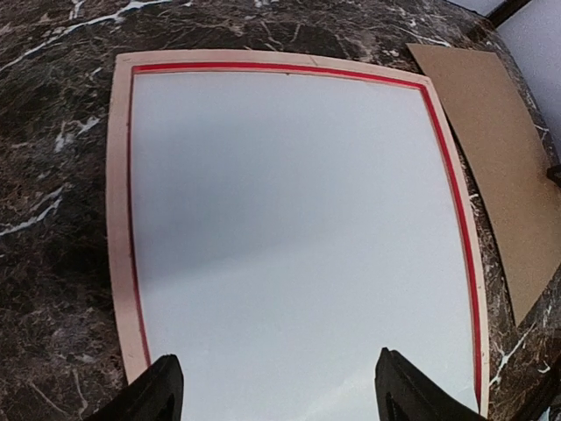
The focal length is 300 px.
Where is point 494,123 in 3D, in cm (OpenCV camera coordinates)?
(33.6, -13.4, 35.7)

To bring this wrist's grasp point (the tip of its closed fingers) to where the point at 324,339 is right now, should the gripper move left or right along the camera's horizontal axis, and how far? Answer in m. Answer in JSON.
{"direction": "right", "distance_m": 0.038}

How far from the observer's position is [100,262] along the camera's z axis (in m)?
0.189

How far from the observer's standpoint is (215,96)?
241 mm

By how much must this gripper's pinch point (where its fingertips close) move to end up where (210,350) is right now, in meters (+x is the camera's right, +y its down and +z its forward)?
(-0.047, 0.045, 0.104)

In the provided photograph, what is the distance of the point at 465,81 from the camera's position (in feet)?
1.170

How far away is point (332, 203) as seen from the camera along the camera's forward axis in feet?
0.815

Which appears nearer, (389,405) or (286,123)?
(389,405)

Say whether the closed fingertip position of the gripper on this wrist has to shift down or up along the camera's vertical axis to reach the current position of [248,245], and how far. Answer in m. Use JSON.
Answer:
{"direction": "up", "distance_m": 0.029}

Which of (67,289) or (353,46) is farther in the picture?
(353,46)

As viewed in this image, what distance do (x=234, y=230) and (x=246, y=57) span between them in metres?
0.160

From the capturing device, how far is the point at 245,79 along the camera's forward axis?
25.2 centimetres

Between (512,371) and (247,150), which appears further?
(512,371)

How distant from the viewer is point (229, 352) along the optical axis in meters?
0.200

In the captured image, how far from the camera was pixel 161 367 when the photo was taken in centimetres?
8.0

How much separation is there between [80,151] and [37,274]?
0.101 metres

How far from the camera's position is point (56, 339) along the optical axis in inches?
6.54

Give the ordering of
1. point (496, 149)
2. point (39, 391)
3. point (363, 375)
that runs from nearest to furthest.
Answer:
point (39, 391) < point (363, 375) < point (496, 149)

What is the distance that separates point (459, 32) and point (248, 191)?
50.2cm

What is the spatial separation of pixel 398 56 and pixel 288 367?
36.4 cm

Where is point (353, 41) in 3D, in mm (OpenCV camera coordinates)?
(94, -198, 305)

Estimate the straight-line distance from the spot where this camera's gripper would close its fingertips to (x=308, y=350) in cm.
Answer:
13.6

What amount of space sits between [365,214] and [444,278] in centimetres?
11.5

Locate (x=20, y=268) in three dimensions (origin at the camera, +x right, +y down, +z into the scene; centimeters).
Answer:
(-19.0, 4.3, 16.8)

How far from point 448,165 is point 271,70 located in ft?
0.721

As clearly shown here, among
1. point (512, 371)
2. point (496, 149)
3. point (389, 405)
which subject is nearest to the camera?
point (389, 405)

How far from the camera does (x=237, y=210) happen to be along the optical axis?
0.739 ft
